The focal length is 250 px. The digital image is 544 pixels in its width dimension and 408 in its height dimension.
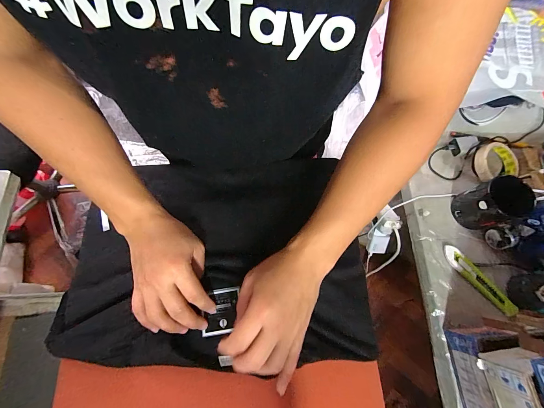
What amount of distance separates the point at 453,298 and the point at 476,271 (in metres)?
0.068

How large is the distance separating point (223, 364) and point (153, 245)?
0.168 m

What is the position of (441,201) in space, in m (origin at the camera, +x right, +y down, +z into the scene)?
(0.371, -0.006, 0.547)

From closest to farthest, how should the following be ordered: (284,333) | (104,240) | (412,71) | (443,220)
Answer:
(412,71)
(284,333)
(104,240)
(443,220)

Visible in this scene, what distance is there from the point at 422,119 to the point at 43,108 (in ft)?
1.213

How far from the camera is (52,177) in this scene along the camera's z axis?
1.223 m

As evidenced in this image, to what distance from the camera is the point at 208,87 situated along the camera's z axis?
0.777 feet

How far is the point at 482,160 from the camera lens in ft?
1.767

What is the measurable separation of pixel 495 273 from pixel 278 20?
0.583 meters

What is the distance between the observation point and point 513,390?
312 mm

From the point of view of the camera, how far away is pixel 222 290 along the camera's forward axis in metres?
0.337

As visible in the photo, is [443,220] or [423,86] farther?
[443,220]

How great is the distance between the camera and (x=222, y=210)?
0.391 m

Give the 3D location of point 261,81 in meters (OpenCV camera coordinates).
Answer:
(-0.009, -0.110, 0.226)

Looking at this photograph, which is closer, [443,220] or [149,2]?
[149,2]

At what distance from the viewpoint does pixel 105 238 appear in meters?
0.355

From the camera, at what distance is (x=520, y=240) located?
0.468m

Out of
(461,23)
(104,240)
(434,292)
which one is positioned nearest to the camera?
(461,23)

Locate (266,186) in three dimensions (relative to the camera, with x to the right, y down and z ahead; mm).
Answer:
(-9, -28, 407)

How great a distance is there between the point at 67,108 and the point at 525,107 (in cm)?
95.1

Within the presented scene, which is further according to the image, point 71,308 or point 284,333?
point 71,308

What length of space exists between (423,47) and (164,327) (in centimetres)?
37.9

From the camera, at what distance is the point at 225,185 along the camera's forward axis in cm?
39.7
